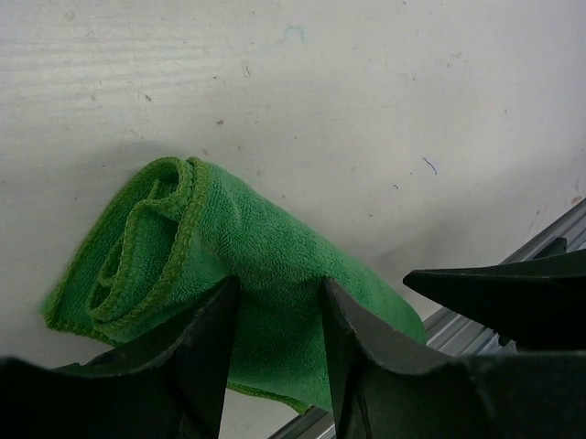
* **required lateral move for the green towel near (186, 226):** Left.
